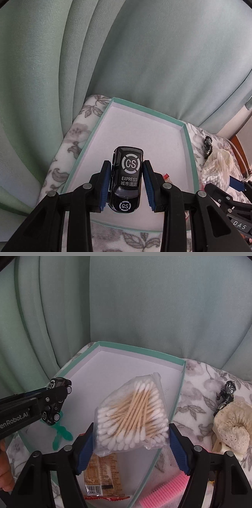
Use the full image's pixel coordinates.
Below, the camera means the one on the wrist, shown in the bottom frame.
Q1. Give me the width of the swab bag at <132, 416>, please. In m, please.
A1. 0.067m

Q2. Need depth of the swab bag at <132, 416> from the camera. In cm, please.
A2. 10.1cm

